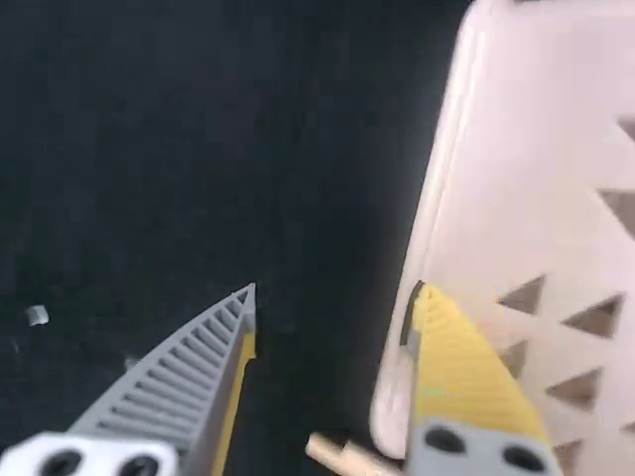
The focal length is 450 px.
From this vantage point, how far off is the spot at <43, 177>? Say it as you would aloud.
Fifteen centimetres
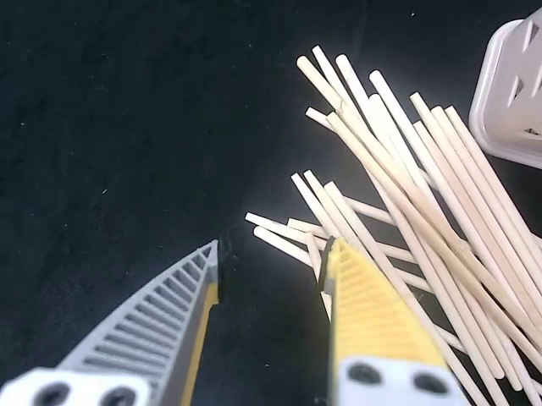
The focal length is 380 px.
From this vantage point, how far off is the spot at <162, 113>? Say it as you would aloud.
Twenty centimetres
